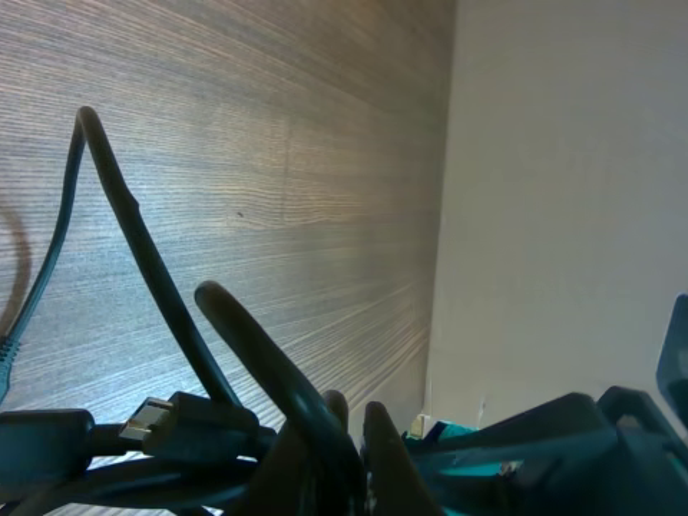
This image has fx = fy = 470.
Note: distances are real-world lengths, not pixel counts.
**Now find how far the spot at (189, 134) is from the spot at (192, 32).**
3 inches

**How much more distant than the spot at (75, 453) is the spot at (192, 32)?**
8 inches

**So how far away from us is the spot at (222, 171) in this picture?**
14 inches

**Is the spot at (644, 376) nearer than 10 inches to the camera or not? (yes/no)**
no

**What's the range from the camera to the spot at (585, 68)?**
28 inches

**Which object has the greater depth, the spot at (189, 134) or the spot at (287, 73)?**
the spot at (287, 73)

**I'd like to know the distance between the spot at (585, 68) and the spot at (222, 171).**
25 inches

